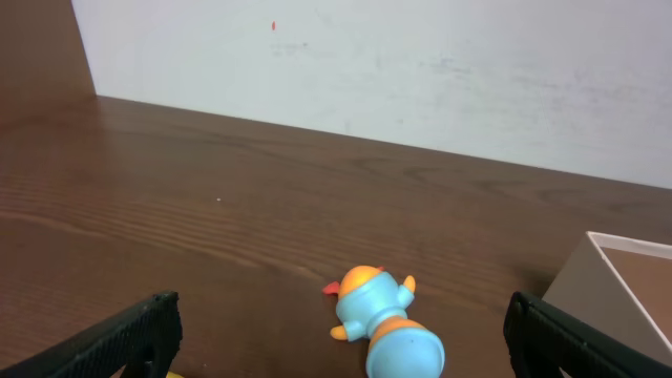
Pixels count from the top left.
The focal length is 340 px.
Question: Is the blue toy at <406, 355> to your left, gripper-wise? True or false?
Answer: false

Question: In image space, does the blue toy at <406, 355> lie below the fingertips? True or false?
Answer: true

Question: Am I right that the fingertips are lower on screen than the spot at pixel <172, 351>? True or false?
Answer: false

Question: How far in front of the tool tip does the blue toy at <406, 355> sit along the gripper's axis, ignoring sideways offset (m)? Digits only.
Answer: 0.078

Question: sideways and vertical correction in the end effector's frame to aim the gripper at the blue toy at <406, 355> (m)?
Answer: right 0.044, then down 0.119

